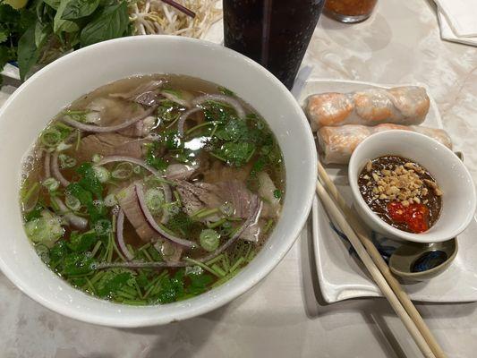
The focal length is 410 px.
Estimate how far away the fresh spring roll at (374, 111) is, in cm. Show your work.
Opposite edges: (304, 111), (430, 103)
Real size ~ 12.7 cm
Size in the image = sqrt((430 - 304)**2 + (111 - 103)**2) = 126 px
Depth = focal length * real size / size in the image = 410 * 12.7 / 126 = 41.3 cm
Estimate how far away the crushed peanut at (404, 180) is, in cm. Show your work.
Opposite edges: (358, 181), (441, 192)
Real size ~ 7.4 cm
Size in the image = sqrt((441 - 358)**2 + (192 - 181)**2) = 84 px
Depth = focal length * real size / size in the image = 410 * 7.4 / 84 = 36.1 cm
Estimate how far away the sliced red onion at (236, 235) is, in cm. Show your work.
Opposite edges: (260, 200), (203, 263)
Real size ~ 6.0 cm
Size in the image = sqrt((260 - 203)**2 + (263 - 200)**2) = 85 px
Depth = focal length * real size / size in the image = 410 * 6.0 / 85 = 28.9 cm
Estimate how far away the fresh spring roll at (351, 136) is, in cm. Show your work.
Opposite edges: (318, 148), (450, 137)
Real size ~ 12.6 cm
Size in the image = sqrt((450 - 318)**2 + (148 - 137)**2) = 132 px
Depth = focal length * real size / size in the image = 410 * 12.6 / 132 = 39.1 cm
